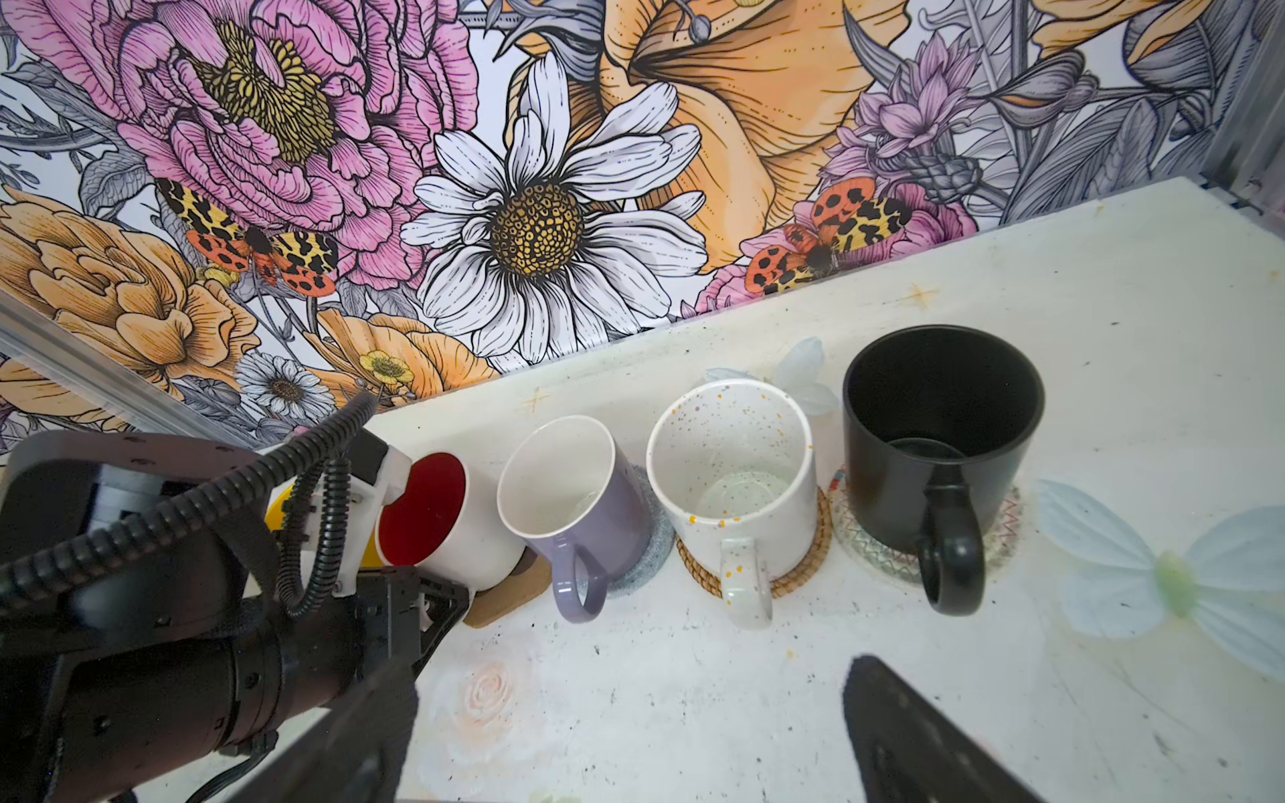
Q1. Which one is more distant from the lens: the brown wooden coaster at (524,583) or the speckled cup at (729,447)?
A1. the brown wooden coaster

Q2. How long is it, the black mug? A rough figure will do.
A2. 119 mm

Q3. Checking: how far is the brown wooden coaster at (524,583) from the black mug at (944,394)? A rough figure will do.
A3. 311 mm

